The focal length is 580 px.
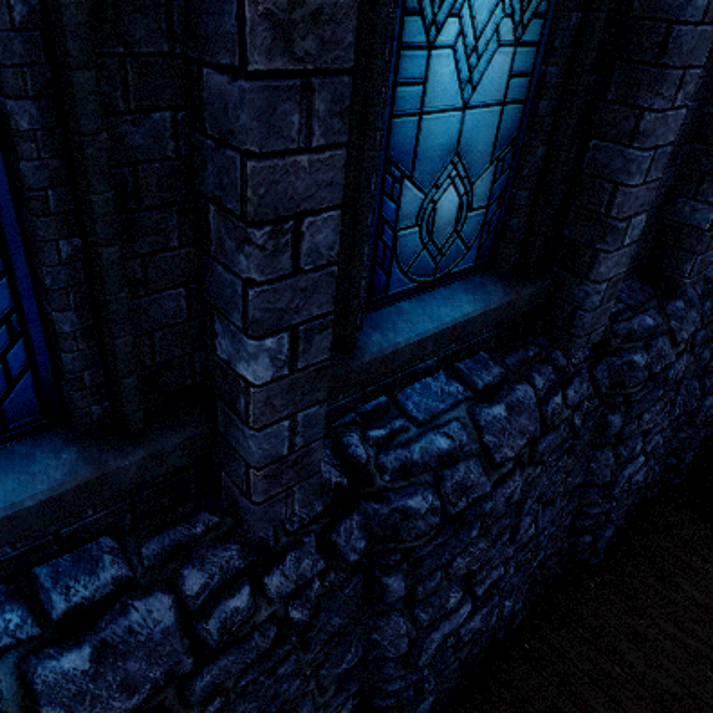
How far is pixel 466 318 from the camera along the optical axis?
12.7 ft

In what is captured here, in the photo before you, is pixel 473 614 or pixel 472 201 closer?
pixel 472 201

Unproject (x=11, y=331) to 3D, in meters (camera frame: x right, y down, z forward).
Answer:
(-1.31, -0.10, 2.13)

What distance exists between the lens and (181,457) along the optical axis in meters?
2.72

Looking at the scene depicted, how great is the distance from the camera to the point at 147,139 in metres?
2.05

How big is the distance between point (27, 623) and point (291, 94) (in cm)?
247

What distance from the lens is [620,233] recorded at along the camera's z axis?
4.19 m

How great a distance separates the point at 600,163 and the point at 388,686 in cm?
416

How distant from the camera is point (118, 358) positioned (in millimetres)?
2287

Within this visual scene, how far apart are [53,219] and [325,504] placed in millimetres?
2236

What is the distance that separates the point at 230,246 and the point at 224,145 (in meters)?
0.38

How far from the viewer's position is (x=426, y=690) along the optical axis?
4.81m

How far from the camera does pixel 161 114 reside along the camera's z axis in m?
2.05

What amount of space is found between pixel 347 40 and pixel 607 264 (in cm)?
304

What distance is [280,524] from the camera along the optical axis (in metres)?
3.31

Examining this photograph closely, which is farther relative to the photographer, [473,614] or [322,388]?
[473,614]

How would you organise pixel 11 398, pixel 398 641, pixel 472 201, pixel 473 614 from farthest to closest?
pixel 473 614, pixel 398 641, pixel 472 201, pixel 11 398

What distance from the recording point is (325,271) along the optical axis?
238cm

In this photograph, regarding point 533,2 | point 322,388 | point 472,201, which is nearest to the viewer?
point 322,388

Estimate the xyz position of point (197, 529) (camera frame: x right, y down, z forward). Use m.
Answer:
(-0.84, 0.91, 3.03)

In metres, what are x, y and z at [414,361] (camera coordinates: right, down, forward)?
(0.39, 0.03, 4.01)

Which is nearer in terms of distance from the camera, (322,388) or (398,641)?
(322,388)

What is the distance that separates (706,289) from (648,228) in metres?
1.53
